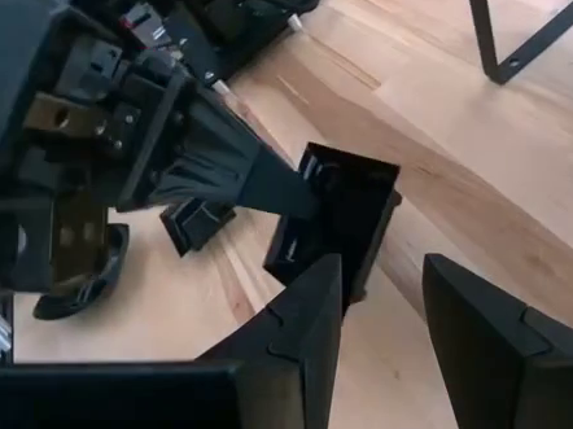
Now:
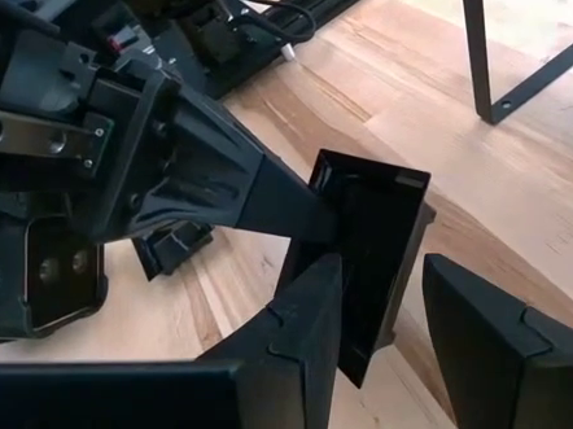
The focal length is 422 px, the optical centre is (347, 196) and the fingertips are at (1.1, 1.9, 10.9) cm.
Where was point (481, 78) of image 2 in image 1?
[485, 37]
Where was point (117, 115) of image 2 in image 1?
[142, 105]
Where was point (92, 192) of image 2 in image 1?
[120, 170]
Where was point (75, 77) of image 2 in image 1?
[104, 69]
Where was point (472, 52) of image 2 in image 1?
[474, 11]
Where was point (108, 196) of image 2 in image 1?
[134, 173]
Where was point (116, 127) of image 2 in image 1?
[141, 115]
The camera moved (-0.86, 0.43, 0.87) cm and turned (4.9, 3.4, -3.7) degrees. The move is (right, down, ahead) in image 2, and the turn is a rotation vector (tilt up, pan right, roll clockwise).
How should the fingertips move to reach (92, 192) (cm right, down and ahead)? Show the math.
Same point in image 1: (120, 170)
Lens distortion: small
Corrected for the turn = (120, 170) rotated by (-4.9, -3.4, 3.7) degrees = (88, 190)
Disparity in x = 88 − 92 = -4 px, too small to triangulate
Depth ≈ 13.2 cm
Right of the camera = (x − centre x) × depth / focal length = (92 − 347) × 13.2 / 422 = -8.0 cm
Down from the camera = (y − centre y) × depth / focal length = (192 − 196) × 13.2 / 422 = -0.1 cm
From the fingertips = (right, down, depth) − fingertips = (-8.0, -0.1, 13.2) − (1.1, 1.9, 10.9) = (-9.1, -2.0, 2.3) cm
Between the fingers? no
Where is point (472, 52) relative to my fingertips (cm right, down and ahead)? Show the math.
Same point in image 1: (474, 11)
Lens distortion: small
Corrected for the turn = (474, 11) rotated by (-4.9, -3.4, 3.7) degrees = (454, 62)
Disparity in x = 454 − 472 = -18 px
Pixels from centre = 454 − 347 = 107 px
Depth = (focal length × move right − pixels from centre × move ahead) / disparity = (422 × (-0.86) − 107 × 0.87) / (-18) = (-362.92 − 93.09) / (-18) = -456.01 / (-18) = 25.3 cm
Right of the camera = (x − centre x) × depth / focal length = (472 − 347) × 25.3 / 422 = 7.5 cm
Down from the camera = (y − centre y) × depth / focal length = (52 − 196) × 25.3 / 422 = -8.6 cm
From the fingertips = (right, down, depth) − fingertips = (7.5, -8.6, 25.3) − (1.1, 1.9, 10.9) = (6.4, -10.5, 14.4) cm
Between the fingers? no
